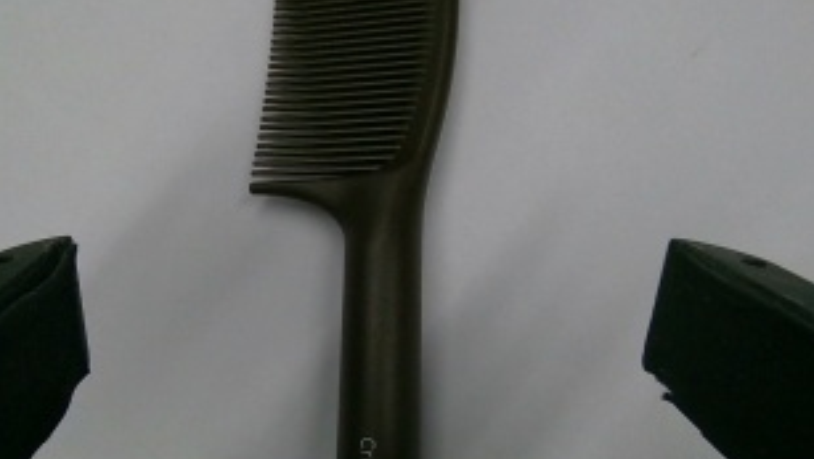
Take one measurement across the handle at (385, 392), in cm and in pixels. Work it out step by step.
Physical size ≈ 1.7 cm
Endpoints: (339, 392), (416, 393)
Size in the image = √((416 - 339)² + (393 - 392)²) = 77 px
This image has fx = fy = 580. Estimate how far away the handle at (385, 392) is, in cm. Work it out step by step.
Distance from the camera = focal length · physical size / size in the image = 580 · 1.7 / 77 = 12.8 cm
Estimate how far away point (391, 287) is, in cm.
13.3
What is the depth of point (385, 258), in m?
0.135
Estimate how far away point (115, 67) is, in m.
0.172
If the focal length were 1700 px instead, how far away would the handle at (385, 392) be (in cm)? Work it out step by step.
Distance from the camera = focal length · physical size / size in the image = 1700 · 1.7 / 77 = 37.5 cm
